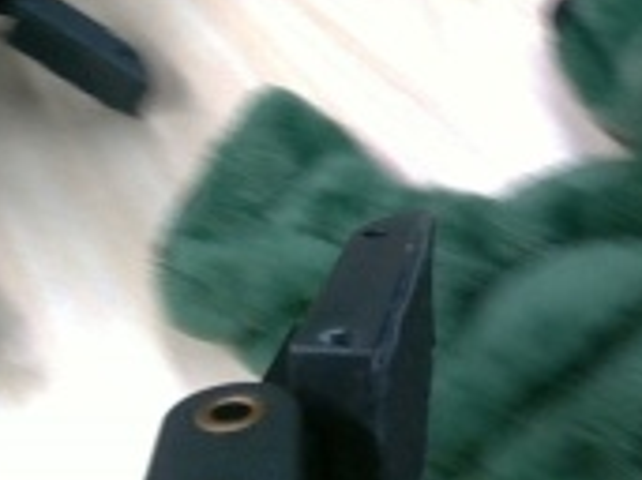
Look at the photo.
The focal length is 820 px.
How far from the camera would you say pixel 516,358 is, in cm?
Estimated at 14.4 cm.
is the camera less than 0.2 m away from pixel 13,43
nope
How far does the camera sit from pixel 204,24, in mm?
That's 277 mm.
